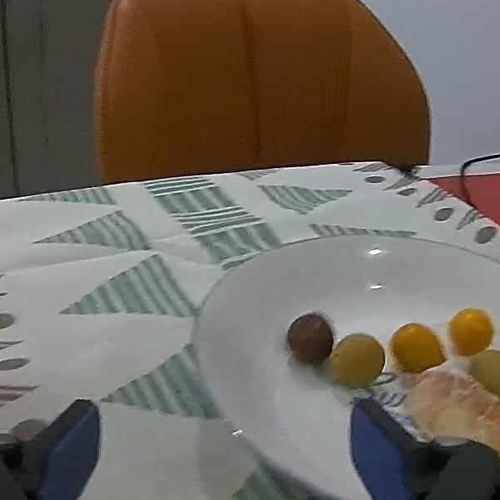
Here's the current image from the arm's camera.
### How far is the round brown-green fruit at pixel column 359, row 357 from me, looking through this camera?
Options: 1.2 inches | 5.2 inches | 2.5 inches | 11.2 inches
11.2 inches

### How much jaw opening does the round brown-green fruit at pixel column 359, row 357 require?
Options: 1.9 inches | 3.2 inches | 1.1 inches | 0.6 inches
1.1 inches

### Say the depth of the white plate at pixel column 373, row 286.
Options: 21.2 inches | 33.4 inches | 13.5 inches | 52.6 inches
13.5 inches

